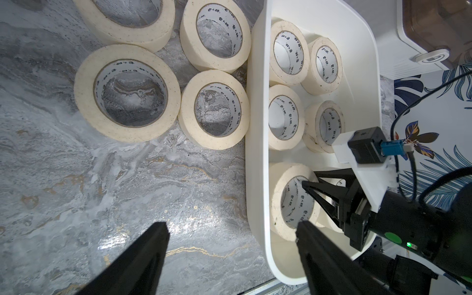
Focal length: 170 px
Along the approach axis only, how far from the fingertips to the top roll at <276, 194>?
13.5 cm
Relative to my gripper, is the top roll at <276, 194> on the left or the right?
Right
